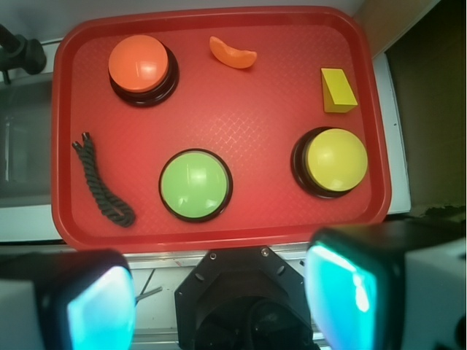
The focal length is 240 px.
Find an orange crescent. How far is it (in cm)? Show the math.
Location: (234, 53)
Edge pixels: (209, 46), (253, 63)
Size in pixels = sqrt((253 - 209)^2 + (63 - 46)^2) = 47 px
Physical size ≈ 5.6 cm
Distance from the camera = focal length * physical size / size in pixels = 240 * 5.6 / 47 = 28.6 cm
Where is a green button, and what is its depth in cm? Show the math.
Location: (194, 184)
Edge pixels: (195, 149), (195, 222)
Size in pixels = 222 - 149 = 73 px
Physical size ≈ 8.0 cm
Distance from the camera = focal length * physical size / size in pixels = 240 * 8.0 / 73 = 26.3 cm
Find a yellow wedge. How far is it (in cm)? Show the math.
Location: (337, 90)
Edge pixels: (322, 91), (351, 89)
Size in pixels = sqrt((351 - 322)^2 + (91 - 89)^2) = 29 px
Physical size ≈ 3.6 cm
Distance from the camera = focal length * physical size / size in pixels = 240 * 3.6 / 29 = 29.8 cm
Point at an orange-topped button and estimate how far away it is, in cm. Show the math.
Location: (141, 65)
Edge pixels: (108, 63), (168, 63)
Size in pixels = 168 - 108 = 60 px
Physical size ≈ 6.8 cm
Distance from the camera = focal length * physical size / size in pixels = 240 * 6.8 / 60 = 27.2 cm
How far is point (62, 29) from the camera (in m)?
0.297
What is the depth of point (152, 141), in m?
0.288
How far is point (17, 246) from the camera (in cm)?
29.2
